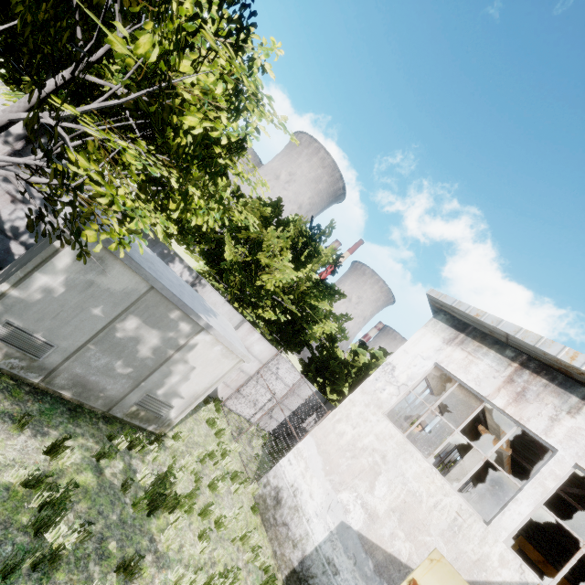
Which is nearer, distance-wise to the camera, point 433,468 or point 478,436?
point 433,468

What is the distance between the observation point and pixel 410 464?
8766mm

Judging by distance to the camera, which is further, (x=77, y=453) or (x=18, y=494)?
(x=77, y=453)

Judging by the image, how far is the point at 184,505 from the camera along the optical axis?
23.5ft

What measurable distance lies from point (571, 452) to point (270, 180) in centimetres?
8079

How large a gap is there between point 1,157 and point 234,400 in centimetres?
1273

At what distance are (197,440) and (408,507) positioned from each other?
6892 mm

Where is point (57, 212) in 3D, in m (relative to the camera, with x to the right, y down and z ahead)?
(-3.18, -1.08, 3.95)

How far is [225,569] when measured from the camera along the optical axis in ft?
21.6

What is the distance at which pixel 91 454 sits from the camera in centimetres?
630

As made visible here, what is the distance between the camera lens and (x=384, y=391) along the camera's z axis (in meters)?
10.5

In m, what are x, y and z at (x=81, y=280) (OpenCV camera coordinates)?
(-4.26, -0.25, 5.91)

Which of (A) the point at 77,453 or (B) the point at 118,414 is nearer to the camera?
(A) the point at 77,453

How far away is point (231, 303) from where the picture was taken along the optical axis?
14.3 metres

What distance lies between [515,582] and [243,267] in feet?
38.9

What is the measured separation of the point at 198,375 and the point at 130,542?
12.0 ft

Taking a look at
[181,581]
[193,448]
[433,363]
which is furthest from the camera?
[433,363]

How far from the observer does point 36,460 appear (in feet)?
17.3

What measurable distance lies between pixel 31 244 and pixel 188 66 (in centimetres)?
780

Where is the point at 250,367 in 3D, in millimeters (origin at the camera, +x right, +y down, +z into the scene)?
(-2018, 3660, 14195)

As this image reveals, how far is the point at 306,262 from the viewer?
14.2 meters

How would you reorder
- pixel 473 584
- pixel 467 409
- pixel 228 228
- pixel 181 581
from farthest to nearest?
pixel 467 409
pixel 228 228
pixel 473 584
pixel 181 581

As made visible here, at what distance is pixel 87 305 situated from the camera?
20.2ft
